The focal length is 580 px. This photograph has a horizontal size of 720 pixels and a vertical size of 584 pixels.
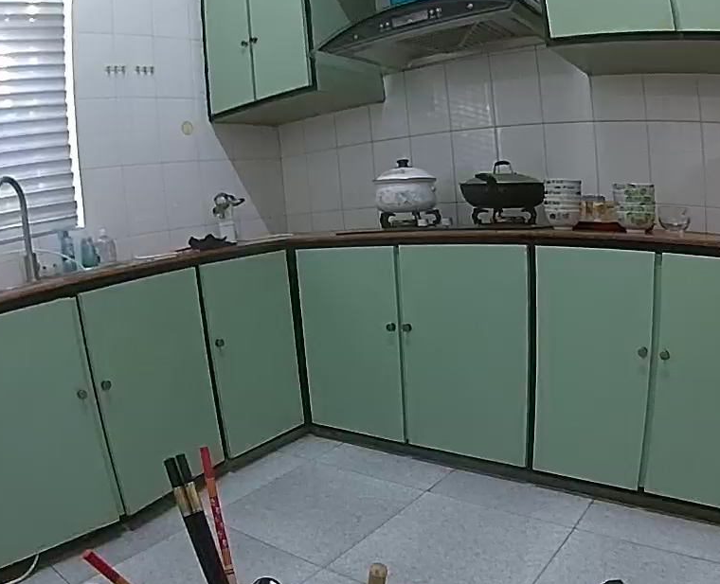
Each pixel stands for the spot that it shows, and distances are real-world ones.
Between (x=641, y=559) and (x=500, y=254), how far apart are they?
91.6 cm

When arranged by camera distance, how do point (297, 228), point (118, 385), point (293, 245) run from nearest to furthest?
point (118, 385), point (293, 245), point (297, 228)

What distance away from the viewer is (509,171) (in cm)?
185.6

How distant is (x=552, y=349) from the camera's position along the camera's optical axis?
158.1cm

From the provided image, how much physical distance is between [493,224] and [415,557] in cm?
105.1

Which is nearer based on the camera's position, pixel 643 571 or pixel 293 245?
pixel 643 571

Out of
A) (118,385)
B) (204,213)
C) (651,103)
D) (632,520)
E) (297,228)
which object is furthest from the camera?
(297,228)

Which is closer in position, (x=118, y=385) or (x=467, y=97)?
(x=118, y=385)

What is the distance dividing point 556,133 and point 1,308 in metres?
1.864

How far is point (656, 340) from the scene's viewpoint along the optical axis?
1.386m

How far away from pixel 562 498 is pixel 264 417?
3.529 feet

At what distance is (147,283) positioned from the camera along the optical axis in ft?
5.424

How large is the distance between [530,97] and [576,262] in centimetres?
84.9

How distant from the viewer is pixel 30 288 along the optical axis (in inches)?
54.53

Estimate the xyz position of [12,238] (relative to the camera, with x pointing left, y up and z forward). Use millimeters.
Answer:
(1187, 242, 1766)

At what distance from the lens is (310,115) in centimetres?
262.0

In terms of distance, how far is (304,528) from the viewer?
1.532 m

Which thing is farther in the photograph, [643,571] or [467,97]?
[467,97]

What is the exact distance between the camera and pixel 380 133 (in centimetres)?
247.6

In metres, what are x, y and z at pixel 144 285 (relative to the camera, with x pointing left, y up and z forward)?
(0.629, 0.038, 1.640)

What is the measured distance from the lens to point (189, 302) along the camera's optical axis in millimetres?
1790

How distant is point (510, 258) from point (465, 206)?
0.715 metres

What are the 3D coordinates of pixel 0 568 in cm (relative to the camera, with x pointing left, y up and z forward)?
(99.5, -69.9, 123.6)
